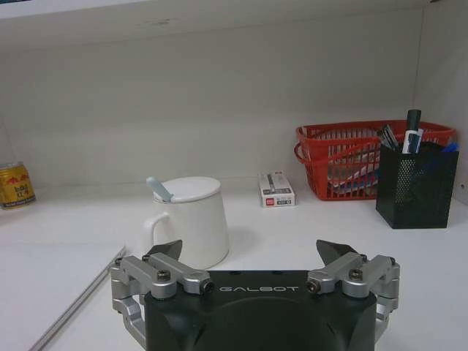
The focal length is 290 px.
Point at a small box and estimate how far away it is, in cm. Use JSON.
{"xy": [276, 191], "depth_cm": 52.7}
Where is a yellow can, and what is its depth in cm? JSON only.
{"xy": [15, 184], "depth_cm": 59.9}
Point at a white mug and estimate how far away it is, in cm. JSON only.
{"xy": [189, 219], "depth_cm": 32.9}
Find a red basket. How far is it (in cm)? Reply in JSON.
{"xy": [351, 157], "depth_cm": 47.3}
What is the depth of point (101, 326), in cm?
27.5
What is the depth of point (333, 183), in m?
0.499
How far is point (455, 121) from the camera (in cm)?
47.3
